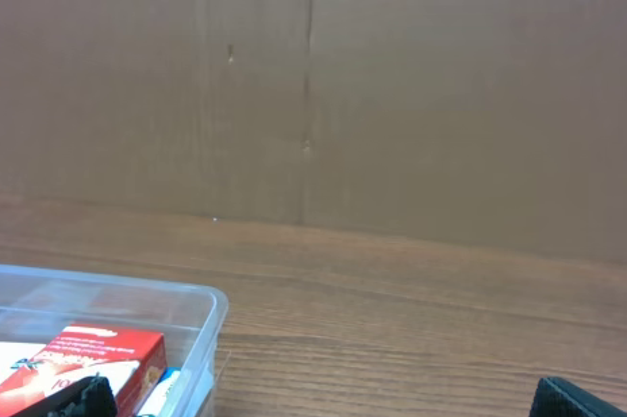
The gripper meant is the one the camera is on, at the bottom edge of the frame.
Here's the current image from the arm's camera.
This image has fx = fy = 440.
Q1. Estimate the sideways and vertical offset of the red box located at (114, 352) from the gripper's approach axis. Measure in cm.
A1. left by 13.0 cm, down by 10.9 cm

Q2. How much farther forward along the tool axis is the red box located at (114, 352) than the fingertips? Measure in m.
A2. about 0.150 m

